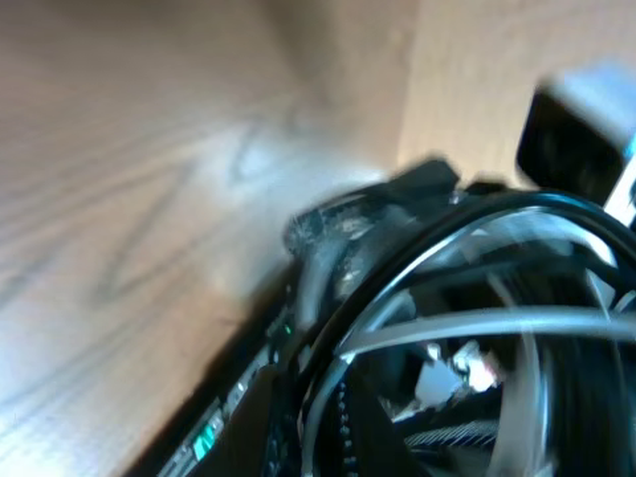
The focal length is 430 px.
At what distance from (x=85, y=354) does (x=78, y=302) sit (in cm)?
3.5

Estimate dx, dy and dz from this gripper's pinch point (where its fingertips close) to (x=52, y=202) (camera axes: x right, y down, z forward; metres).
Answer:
(-0.125, -0.051, 0.108)

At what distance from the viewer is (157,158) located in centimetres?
26.0

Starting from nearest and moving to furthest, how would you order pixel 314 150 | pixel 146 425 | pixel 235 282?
1. pixel 146 425
2. pixel 235 282
3. pixel 314 150

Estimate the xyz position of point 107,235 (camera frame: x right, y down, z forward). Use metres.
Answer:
(-0.118, -0.002, 0.239)

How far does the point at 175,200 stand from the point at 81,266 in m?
0.077

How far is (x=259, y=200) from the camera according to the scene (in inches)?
15.53

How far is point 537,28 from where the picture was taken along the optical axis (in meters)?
0.696

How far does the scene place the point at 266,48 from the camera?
13.32 inches

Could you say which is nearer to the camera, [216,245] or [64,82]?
[64,82]

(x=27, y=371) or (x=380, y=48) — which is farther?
(x=380, y=48)

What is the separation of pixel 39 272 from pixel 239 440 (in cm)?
19.0

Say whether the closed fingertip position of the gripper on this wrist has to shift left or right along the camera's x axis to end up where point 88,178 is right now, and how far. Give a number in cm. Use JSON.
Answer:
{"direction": "left", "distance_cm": 11.5}

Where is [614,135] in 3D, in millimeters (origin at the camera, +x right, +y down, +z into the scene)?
(84, -29, 122)

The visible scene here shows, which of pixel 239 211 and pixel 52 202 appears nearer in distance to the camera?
pixel 52 202

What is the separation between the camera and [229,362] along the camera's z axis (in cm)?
41.4

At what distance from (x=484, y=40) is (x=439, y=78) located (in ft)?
0.313

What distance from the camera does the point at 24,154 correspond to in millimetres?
184

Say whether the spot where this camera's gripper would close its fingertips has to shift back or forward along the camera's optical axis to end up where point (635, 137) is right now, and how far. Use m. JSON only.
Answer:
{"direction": "forward", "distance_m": 0.022}

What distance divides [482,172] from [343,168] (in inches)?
15.29

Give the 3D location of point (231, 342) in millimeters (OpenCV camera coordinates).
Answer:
(-85, 101, 419)

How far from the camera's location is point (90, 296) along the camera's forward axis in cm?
24.0

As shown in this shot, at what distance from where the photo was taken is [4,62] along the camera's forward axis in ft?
0.548

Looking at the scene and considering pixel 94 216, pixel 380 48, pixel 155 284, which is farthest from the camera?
pixel 380 48

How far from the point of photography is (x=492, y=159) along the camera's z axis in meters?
0.834

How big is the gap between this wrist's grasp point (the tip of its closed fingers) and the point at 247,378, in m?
0.335

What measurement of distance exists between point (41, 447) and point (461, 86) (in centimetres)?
79.2
